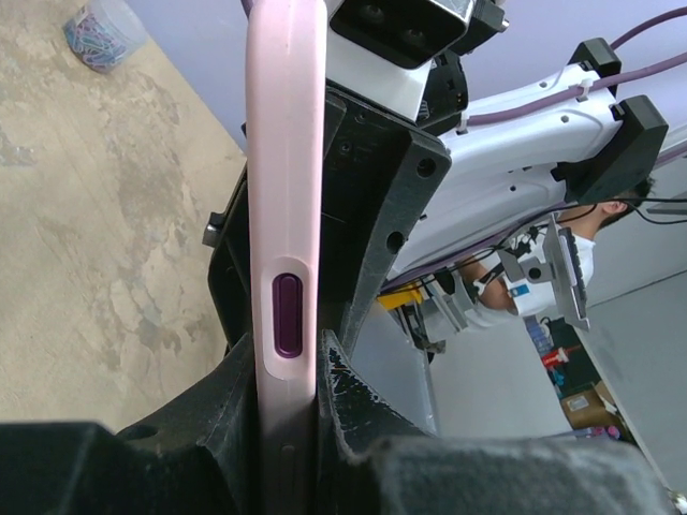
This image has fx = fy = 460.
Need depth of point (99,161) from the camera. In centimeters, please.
40.6 cm.

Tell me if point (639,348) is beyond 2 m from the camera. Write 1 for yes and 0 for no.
1

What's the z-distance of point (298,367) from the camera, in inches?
3.5 in.

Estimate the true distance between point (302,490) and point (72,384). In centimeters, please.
25.7 cm.

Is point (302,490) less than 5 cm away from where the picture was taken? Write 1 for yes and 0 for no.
0

